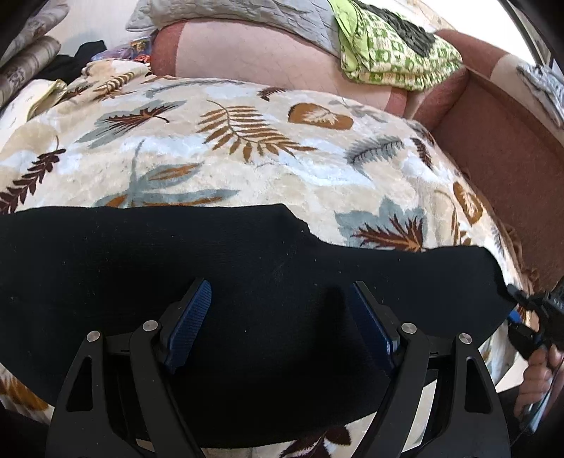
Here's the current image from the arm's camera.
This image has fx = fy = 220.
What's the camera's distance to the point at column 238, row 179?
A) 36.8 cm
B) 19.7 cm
B
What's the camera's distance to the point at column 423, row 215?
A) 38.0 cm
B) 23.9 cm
B
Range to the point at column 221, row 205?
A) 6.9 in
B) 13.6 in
A
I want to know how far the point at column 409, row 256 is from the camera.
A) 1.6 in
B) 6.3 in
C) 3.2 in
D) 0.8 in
B
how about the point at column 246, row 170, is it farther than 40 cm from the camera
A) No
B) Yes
A
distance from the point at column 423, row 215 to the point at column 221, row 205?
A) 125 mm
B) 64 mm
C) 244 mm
C
